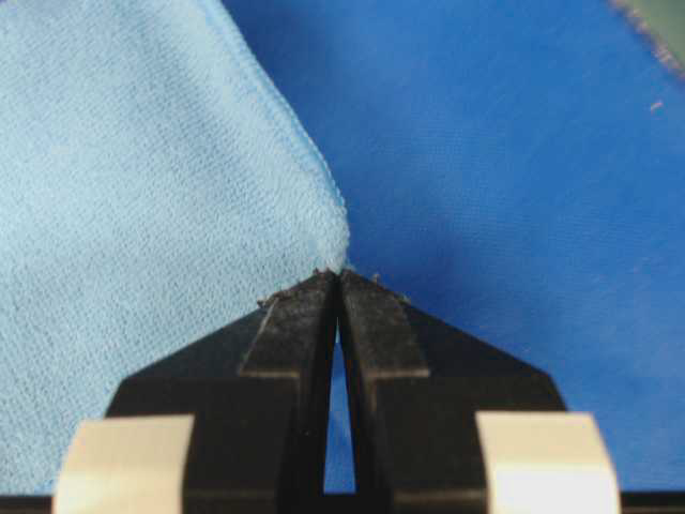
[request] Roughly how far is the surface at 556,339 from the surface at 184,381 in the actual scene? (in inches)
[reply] Estimated: 5.7 inches.
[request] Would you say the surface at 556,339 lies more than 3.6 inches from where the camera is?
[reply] Yes
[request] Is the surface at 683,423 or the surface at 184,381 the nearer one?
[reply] The surface at 184,381 is in front.
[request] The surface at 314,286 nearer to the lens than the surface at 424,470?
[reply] No
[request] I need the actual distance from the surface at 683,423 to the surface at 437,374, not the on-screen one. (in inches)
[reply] roughly 5.5 inches
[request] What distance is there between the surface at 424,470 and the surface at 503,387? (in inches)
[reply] It comes to 0.6 inches.
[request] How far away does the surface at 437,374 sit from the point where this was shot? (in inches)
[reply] It's roughly 3.5 inches from the lens.
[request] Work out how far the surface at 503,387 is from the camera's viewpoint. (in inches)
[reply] Depth: 3.3 inches.
